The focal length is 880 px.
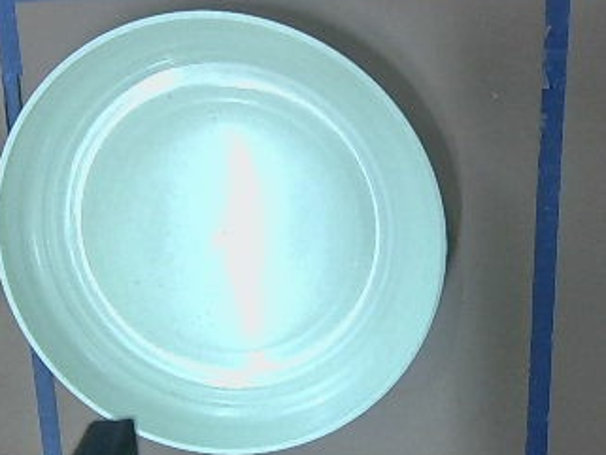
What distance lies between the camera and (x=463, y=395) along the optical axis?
41.4 cm

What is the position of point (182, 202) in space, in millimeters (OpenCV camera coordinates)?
(-54, -11, 401)

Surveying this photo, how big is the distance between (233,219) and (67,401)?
13.1cm

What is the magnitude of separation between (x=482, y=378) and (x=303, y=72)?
0.539ft

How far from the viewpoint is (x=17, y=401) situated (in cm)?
44.8

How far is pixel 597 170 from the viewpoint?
37.6cm

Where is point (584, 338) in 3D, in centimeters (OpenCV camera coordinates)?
(12.8, 5.1, 39.8)

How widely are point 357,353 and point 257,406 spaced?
0.055 m

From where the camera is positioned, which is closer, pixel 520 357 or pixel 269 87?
pixel 269 87

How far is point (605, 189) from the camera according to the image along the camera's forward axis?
37.8 cm

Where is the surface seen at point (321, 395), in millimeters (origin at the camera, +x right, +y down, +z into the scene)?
(9, 77, 406)

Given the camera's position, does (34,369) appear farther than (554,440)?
Yes

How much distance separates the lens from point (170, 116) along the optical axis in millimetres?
389

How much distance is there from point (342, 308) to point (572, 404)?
0.117 meters

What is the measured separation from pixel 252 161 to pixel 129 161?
5.5 centimetres

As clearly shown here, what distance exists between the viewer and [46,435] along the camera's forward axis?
17.78 inches

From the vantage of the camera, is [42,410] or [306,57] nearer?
[306,57]

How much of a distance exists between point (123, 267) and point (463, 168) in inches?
6.37

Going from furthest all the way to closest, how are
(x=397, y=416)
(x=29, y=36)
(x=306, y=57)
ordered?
(x=397, y=416) → (x=29, y=36) → (x=306, y=57)

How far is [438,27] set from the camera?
369mm

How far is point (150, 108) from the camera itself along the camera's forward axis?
0.388m

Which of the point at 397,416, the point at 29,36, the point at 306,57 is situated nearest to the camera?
the point at 306,57

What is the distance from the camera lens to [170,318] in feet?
1.366
